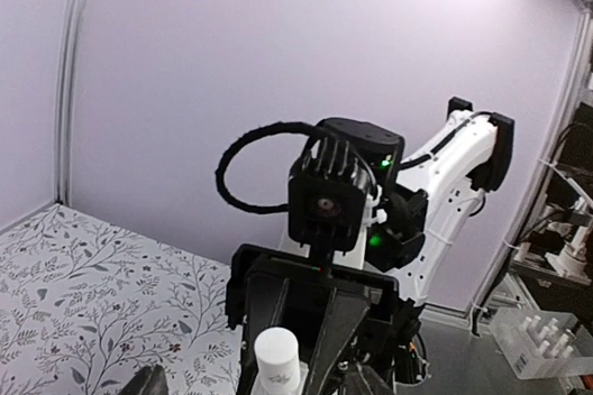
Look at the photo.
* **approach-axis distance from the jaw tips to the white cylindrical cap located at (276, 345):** 1.3 inches.
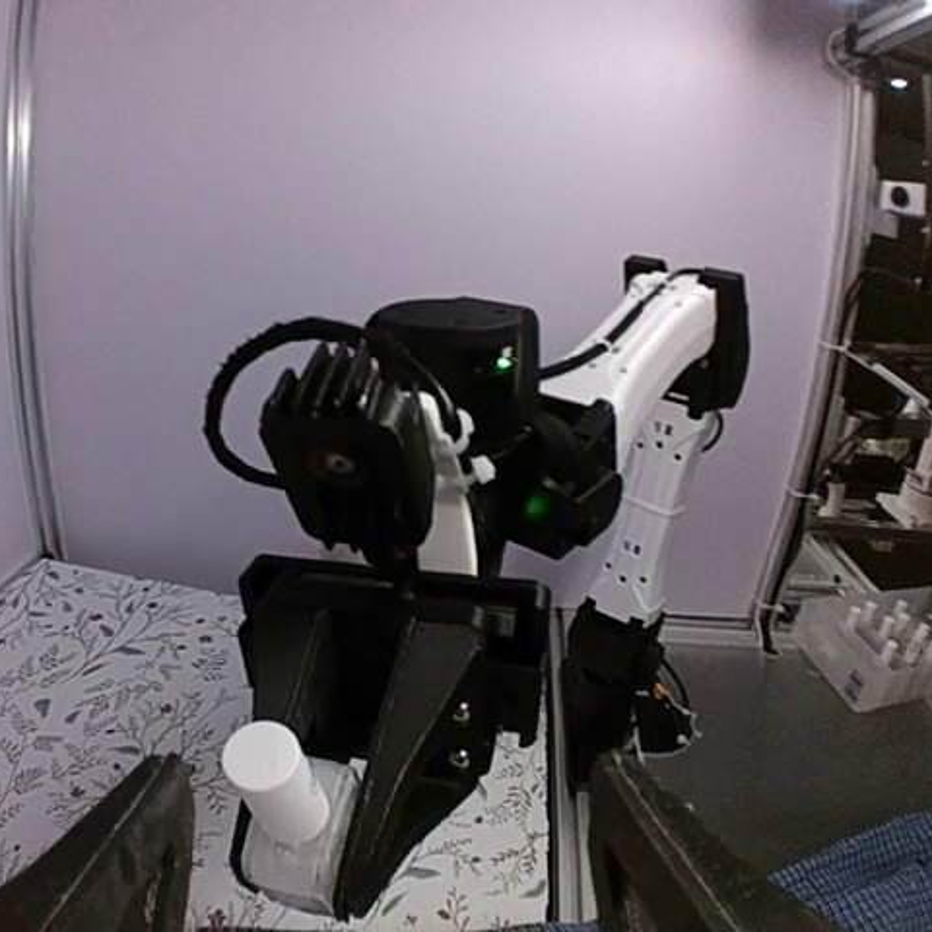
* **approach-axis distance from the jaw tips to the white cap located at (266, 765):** 0.7 inches.
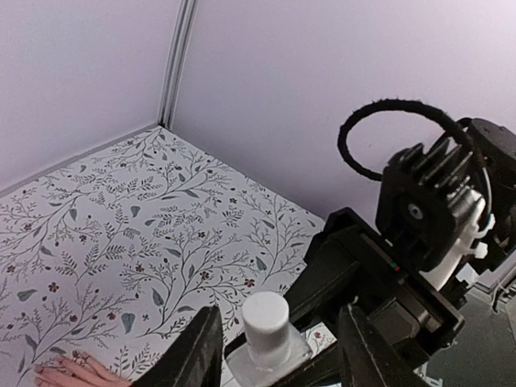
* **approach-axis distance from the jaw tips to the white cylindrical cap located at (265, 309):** 0.2 inches.
